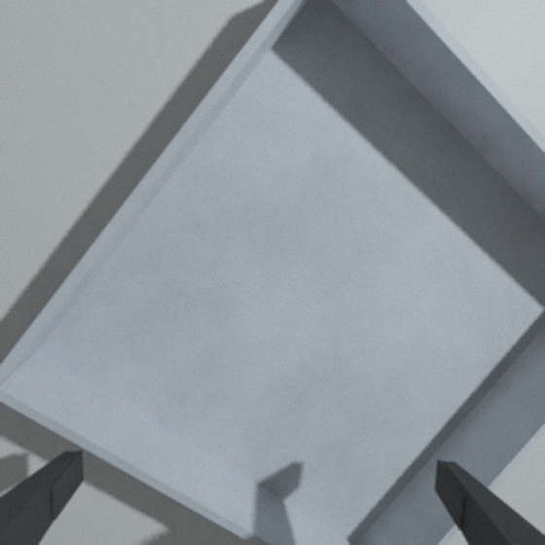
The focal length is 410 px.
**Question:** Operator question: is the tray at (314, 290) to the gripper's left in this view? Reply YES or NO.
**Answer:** NO.

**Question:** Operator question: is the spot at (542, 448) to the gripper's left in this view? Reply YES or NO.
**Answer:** NO.

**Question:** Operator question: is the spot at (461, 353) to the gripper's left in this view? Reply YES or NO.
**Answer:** NO.

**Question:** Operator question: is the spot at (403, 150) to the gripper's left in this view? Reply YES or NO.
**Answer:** NO.

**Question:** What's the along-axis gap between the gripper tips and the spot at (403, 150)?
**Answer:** 3.5cm.

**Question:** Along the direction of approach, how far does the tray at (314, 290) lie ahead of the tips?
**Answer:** 3.4cm.

